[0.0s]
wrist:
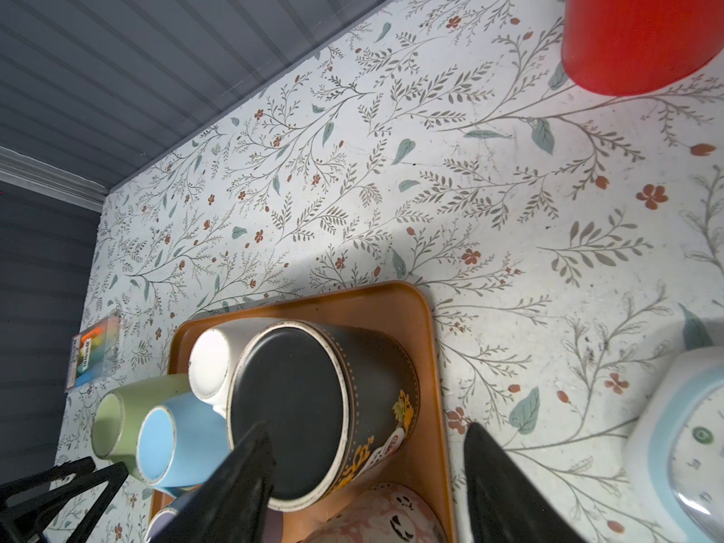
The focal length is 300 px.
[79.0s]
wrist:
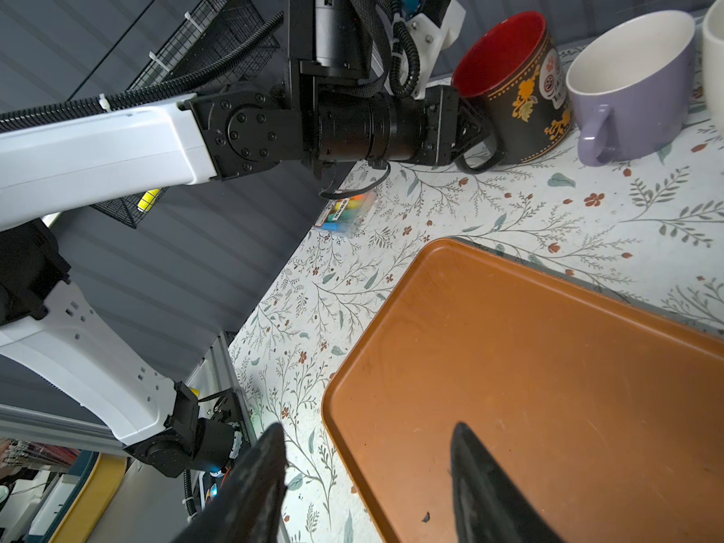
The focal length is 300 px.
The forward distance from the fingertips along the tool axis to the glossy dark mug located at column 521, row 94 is 28.9 centimeters.
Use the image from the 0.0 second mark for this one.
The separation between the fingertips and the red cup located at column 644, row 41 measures 27.8 centimeters.
